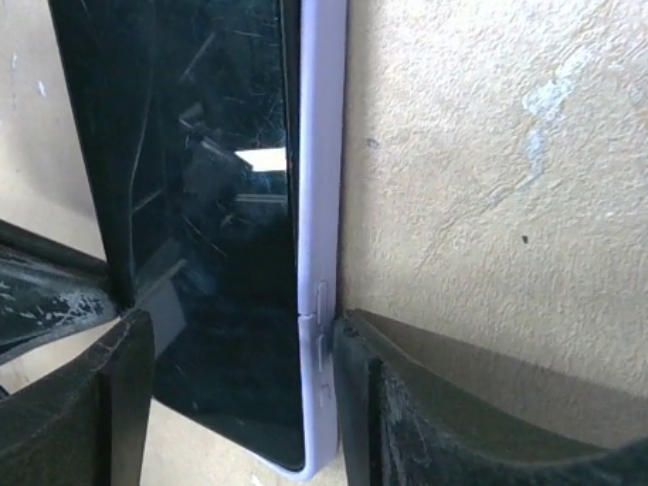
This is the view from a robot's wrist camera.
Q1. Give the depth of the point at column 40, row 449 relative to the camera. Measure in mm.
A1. 66 mm.

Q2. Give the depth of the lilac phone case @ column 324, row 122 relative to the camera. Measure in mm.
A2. 123 mm.

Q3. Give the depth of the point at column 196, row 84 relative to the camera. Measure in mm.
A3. 133 mm.

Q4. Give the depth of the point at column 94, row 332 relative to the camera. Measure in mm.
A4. 271 mm.

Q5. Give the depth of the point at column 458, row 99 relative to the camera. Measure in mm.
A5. 114 mm.

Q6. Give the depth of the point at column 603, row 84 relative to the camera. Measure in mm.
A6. 97 mm.

